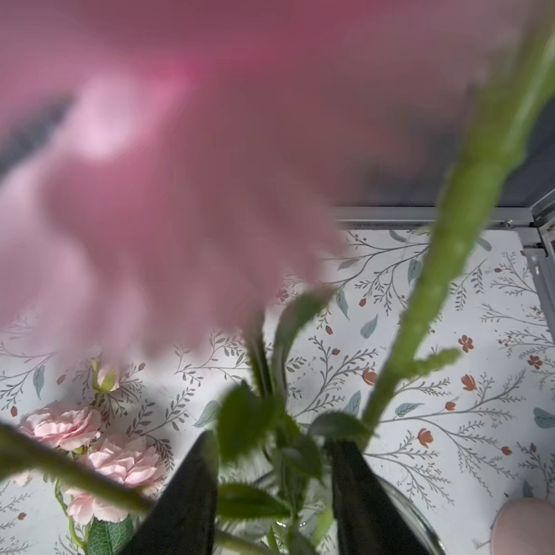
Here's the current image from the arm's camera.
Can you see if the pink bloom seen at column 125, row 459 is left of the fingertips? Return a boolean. true
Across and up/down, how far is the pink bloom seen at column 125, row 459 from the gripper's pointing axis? It's 0.125 m to the left and 0.154 m down.
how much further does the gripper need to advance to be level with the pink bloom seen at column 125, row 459 0.101 m or so.
